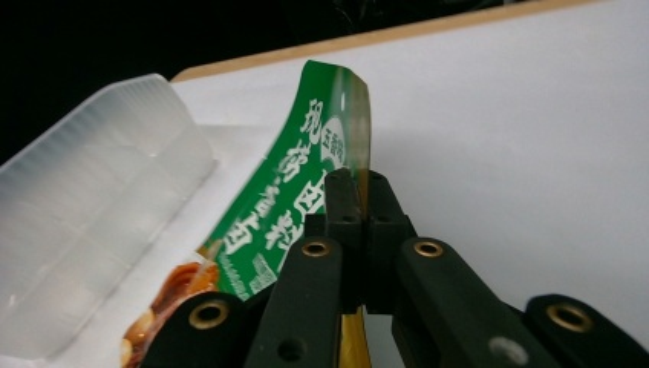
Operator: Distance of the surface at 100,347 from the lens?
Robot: The camera is 9.0 inches from the surface at 100,347.
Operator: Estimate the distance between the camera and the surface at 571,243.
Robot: Looks like 6.0 inches.
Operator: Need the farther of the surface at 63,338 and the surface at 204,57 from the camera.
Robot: Probably the surface at 204,57.
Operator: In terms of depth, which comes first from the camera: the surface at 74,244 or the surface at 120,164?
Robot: The nearer one is the surface at 74,244.
